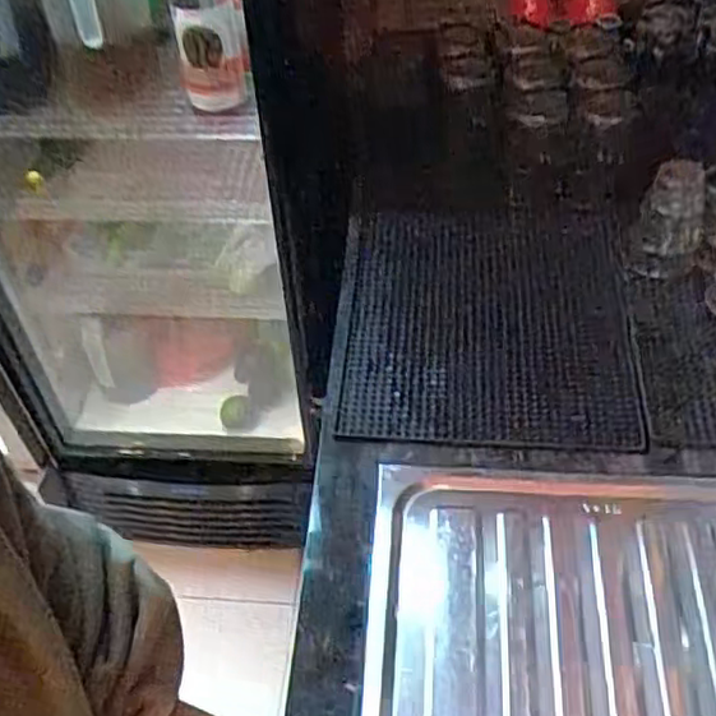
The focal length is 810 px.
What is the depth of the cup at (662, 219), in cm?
88.1
